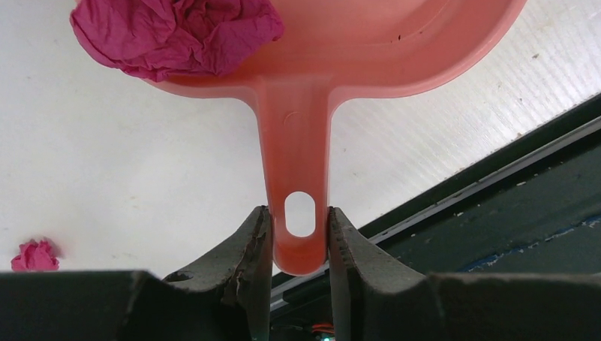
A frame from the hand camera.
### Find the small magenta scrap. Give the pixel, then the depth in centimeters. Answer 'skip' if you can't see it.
(x=34, y=255), 31.5 cm

